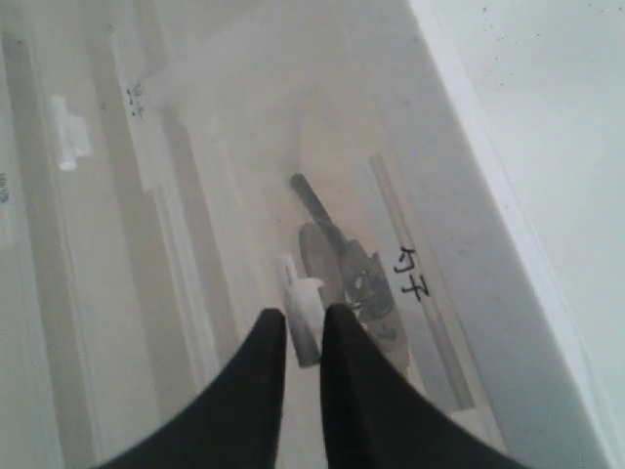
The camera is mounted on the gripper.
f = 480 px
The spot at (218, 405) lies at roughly 7.4 cm from the camera.
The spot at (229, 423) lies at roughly 6.9 cm from the camera.
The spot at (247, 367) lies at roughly 8.7 cm from the camera.
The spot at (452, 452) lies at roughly 6.2 cm from the camera.
